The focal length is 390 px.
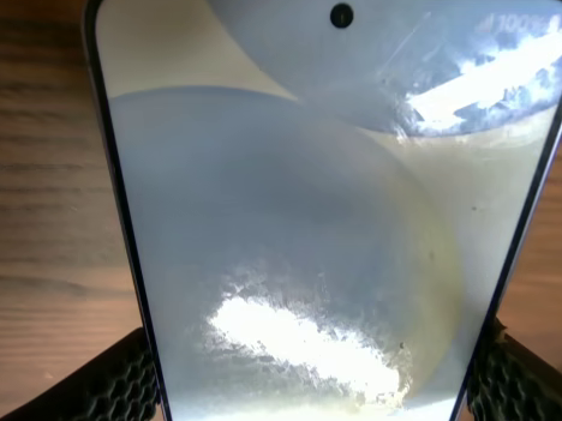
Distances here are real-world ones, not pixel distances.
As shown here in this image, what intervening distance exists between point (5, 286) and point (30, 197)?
0.122ft

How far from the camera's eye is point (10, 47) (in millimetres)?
85

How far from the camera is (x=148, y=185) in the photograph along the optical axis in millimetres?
68

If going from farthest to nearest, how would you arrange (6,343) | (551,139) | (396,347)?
(6,343) → (396,347) → (551,139)

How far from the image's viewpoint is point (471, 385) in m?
0.087

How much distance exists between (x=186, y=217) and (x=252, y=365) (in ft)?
0.121

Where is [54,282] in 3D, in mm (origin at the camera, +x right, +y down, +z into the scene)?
(-73, 23, 129)

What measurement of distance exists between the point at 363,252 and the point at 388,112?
0.086 ft

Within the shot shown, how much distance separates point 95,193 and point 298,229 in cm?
6.9

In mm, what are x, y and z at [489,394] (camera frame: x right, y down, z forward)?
(44, 39, 80)

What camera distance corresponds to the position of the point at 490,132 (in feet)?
0.199

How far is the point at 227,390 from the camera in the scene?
8.8cm

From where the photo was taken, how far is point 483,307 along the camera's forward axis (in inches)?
3.04

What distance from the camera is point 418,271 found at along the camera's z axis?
0.073m

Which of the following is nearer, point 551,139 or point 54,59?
point 551,139

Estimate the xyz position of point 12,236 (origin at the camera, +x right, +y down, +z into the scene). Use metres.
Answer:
(-0.077, 0.008, 0.115)

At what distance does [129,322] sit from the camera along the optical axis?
0.490 ft

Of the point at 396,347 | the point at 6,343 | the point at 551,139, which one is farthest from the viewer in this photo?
the point at 6,343

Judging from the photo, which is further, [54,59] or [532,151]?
[54,59]

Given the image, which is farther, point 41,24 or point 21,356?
point 21,356

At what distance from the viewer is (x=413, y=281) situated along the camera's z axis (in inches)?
2.93

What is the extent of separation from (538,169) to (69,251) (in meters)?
0.125

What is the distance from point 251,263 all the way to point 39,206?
7.2 centimetres
